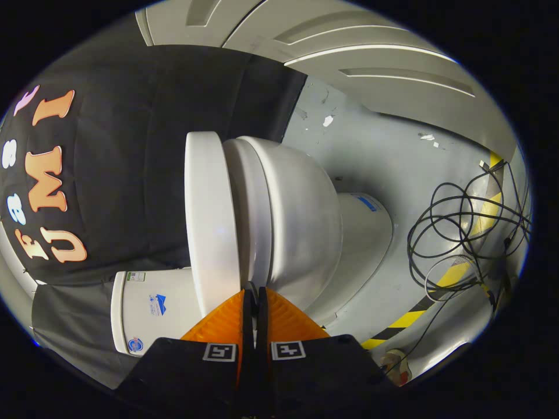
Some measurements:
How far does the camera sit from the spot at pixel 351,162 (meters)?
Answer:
~0.577 meters
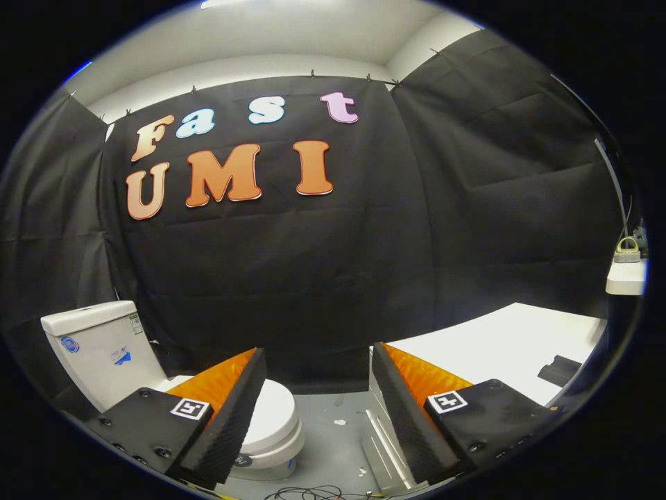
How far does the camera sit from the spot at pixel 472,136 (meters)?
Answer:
~0.891 meters
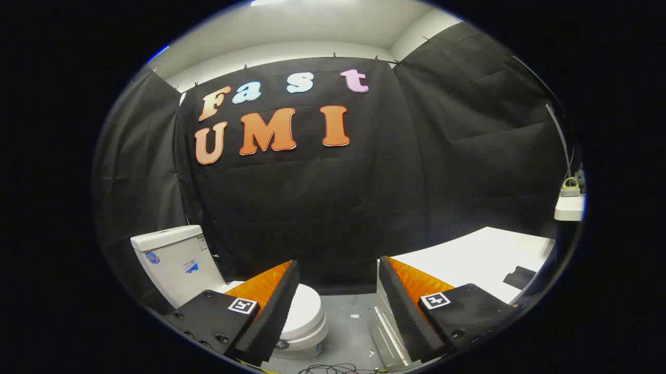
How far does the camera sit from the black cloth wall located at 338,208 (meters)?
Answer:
~1.081 meters
